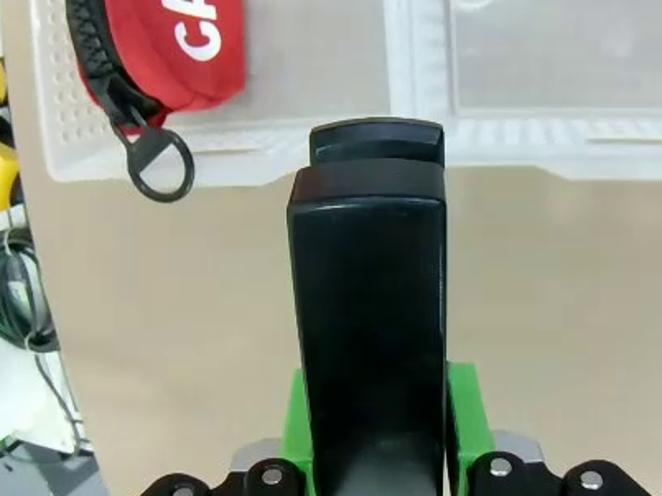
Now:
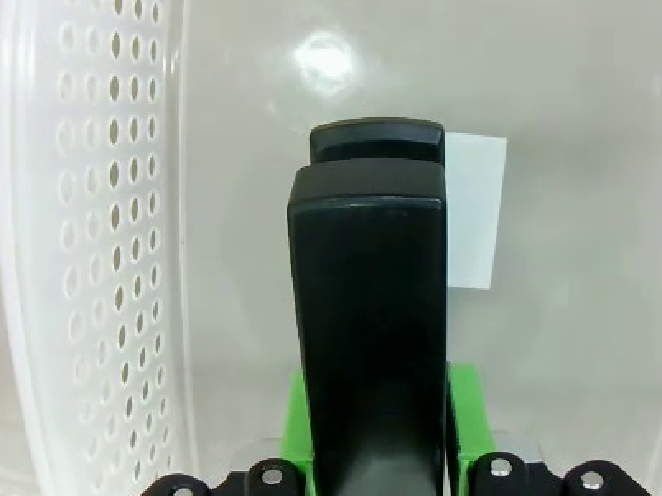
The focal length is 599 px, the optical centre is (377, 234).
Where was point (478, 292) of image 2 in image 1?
out of view
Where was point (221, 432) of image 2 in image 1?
[475, 37]
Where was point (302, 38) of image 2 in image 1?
out of view
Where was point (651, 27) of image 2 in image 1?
out of view
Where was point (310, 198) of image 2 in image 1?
on the gripper
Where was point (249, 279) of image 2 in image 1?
out of view
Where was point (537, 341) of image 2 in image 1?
out of view
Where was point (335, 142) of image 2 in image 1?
on the gripper
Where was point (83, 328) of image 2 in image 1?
out of view
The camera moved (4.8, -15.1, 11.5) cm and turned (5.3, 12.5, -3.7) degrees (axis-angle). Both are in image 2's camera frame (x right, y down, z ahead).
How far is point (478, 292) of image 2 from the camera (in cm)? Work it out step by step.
Match in image 1: out of view, so can't triangulate
Depth ≈ 19.6 cm
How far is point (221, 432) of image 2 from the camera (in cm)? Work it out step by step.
Match in image 1: (475, 37)
Lens distortion: too large to triangulate
Depth ≈ 21.1 cm
